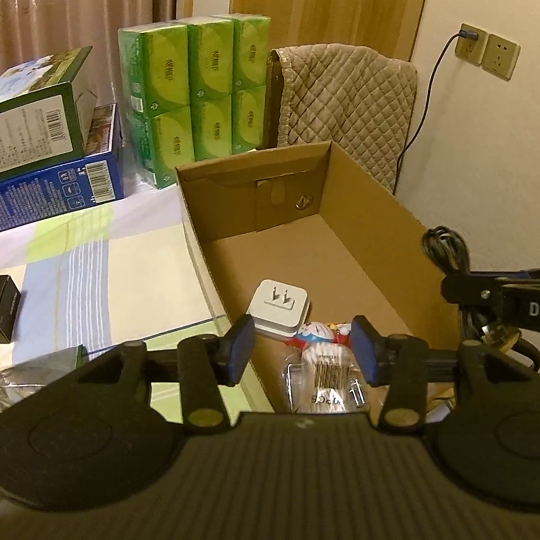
### Which is farther out, the white plug adapter at 278,305 or the open cardboard box at 350,189?
the open cardboard box

### Width of the white plug adapter at 278,305 greater than 2 inches?
yep

### Give me the depth of the blue box at 49,189. Give it in inches.
16.0 inches

